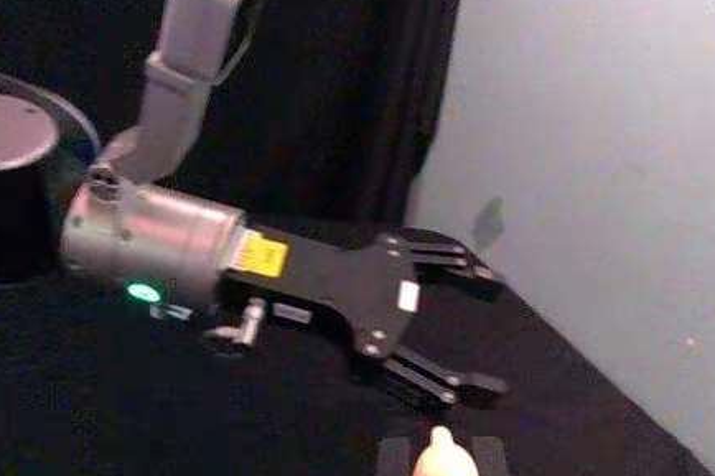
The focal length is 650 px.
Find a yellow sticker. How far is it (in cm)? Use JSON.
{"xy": [261, 256], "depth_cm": 33.2}
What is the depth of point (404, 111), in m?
0.940
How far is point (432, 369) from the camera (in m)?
0.313
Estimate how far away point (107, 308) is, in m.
0.505
